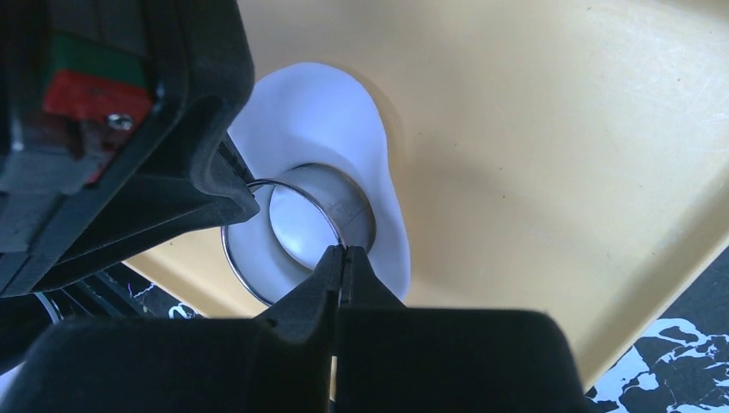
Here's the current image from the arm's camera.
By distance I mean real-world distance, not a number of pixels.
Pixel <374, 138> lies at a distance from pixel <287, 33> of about 5.7 centimeters.
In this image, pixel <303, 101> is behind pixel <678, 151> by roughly 3.9 centimeters.
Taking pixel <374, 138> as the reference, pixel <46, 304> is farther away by 15.3 centimeters.
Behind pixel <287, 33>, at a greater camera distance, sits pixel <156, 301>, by 11.0 centimeters.
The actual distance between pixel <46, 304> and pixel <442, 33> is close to 36.4 centimeters.
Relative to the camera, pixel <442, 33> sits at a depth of 13.2 centimeters.
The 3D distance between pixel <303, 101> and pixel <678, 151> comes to 13.5 centimeters.
